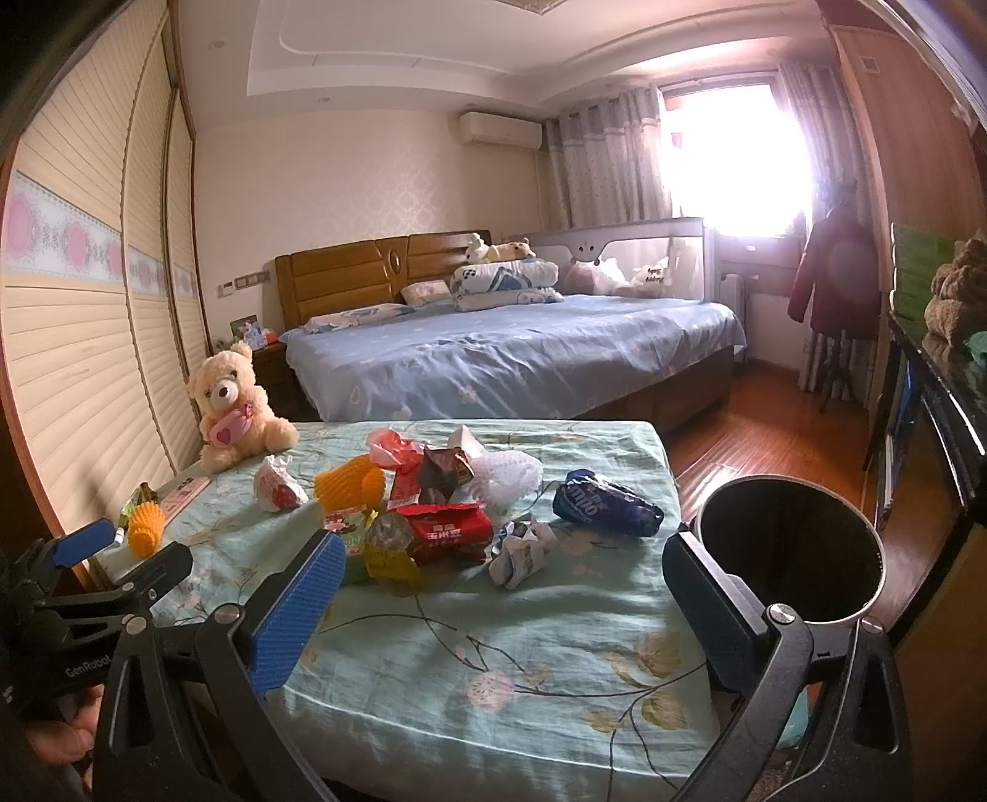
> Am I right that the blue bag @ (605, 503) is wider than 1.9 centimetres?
yes
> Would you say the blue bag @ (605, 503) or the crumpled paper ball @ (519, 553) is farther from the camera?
the blue bag
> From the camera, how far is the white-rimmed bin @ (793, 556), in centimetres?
30.8 centimetres
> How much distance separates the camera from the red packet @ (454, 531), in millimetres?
307 millimetres
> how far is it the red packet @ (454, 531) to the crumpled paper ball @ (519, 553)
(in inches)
2.3 inches
